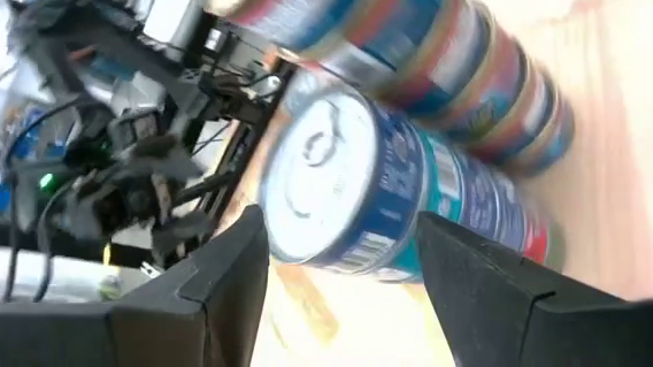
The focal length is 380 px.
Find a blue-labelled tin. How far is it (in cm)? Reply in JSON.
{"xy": [342, 193], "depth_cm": 14.8}
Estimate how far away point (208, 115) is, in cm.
67.8
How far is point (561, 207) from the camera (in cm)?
25.5
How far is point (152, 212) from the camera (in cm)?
43.0
